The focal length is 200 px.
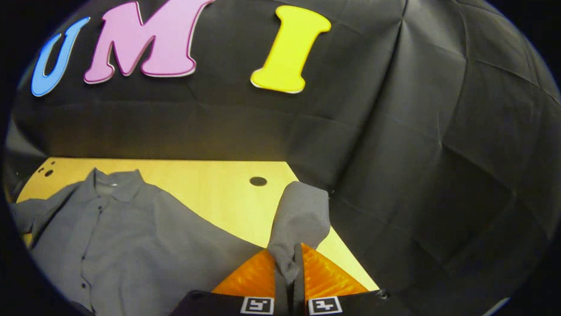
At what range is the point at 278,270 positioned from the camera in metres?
0.095

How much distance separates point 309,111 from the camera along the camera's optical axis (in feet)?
1.885

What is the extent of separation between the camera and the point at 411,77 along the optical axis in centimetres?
44.2

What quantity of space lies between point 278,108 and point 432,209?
0.581 meters

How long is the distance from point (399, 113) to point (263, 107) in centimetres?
41.7

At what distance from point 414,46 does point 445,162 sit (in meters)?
0.422

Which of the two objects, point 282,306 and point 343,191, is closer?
point 282,306

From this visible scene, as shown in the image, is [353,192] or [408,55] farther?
[353,192]

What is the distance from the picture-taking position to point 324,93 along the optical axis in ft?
1.766

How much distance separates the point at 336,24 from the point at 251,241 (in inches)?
25.08

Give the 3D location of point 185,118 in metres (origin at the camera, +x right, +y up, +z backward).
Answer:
(-0.272, 0.129, -0.494)

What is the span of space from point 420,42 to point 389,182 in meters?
0.541

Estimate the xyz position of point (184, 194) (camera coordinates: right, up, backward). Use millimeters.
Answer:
(-247, -103, -441)

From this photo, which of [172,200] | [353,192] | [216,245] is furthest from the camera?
[353,192]

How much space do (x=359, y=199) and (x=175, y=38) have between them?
2.583 feet

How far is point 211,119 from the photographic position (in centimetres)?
51.9

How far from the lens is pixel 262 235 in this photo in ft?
1.177

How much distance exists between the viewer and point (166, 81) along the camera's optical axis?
400 millimetres

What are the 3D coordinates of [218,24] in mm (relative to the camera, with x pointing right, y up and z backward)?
(-152, 366, -340)

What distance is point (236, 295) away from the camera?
0.067 meters

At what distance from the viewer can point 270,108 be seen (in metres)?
0.540

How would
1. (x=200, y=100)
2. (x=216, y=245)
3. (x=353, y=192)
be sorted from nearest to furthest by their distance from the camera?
(x=216, y=245) < (x=200, y=100) < (x=353, y=192)
